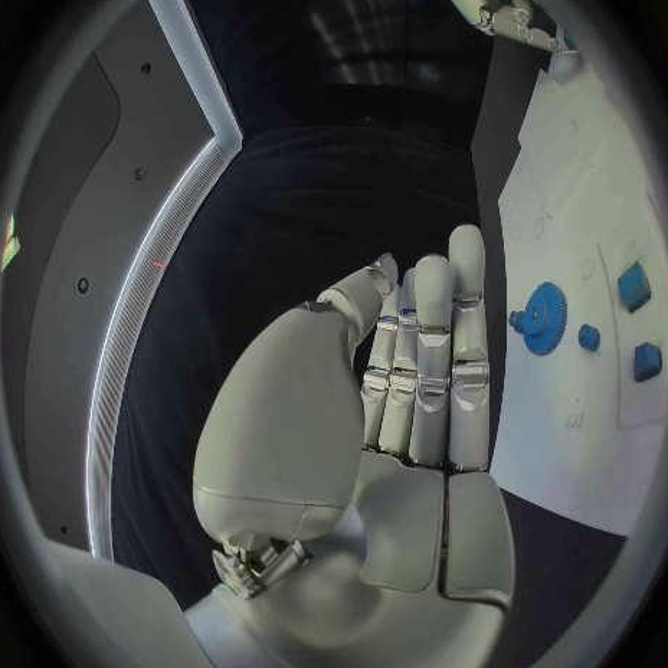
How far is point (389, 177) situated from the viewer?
753mm

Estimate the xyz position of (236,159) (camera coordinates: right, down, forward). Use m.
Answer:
(-0.787, -1.126, 1.222)

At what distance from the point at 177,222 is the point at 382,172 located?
1.36 meters

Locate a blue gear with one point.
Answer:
(543, 308)

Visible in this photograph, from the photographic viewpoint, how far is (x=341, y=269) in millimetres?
676

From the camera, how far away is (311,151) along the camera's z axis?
0.95m

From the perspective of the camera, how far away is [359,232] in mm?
705

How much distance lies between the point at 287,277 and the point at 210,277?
0.45 m

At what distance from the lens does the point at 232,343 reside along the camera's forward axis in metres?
0.69

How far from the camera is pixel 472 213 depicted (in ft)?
2.03

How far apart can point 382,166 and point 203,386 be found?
1.10 meters

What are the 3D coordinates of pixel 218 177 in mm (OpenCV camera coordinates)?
(-930, -998, 1213)

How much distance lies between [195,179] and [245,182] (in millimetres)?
509

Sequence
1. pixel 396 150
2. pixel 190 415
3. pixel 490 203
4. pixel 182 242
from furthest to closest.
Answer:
pixel 182 242, pixel 396 150, pixel 190 415, pixel 490 203

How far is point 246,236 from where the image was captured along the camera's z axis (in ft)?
2.81

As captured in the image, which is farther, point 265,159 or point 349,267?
point 265,159

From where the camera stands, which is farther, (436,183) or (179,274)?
(179,274)

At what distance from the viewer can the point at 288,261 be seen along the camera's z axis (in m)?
0.74
